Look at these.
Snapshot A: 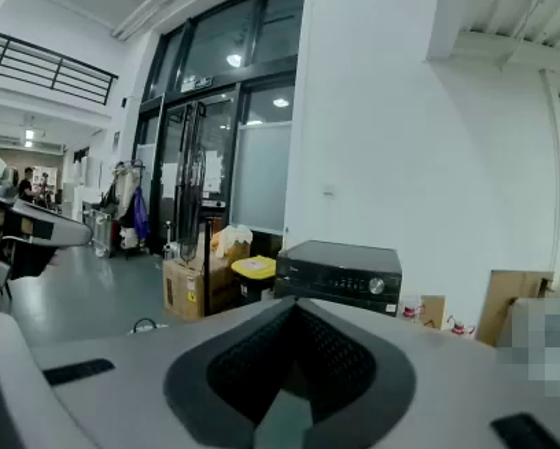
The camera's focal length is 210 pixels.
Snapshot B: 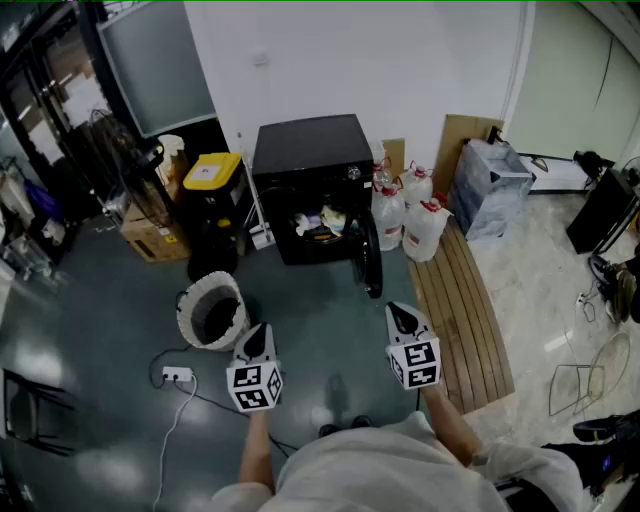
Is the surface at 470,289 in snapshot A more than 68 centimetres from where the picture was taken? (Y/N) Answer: Y
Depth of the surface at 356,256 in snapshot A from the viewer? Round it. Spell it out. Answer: One hundred six centimetres
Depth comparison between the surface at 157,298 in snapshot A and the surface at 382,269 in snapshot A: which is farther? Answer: The surface at 157,298 in snapshot A
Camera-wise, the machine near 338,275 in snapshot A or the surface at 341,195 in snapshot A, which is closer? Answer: The machine near 338,275 in snapshot A
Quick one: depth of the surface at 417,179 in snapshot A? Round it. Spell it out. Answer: One hundred thirty-one centimetres
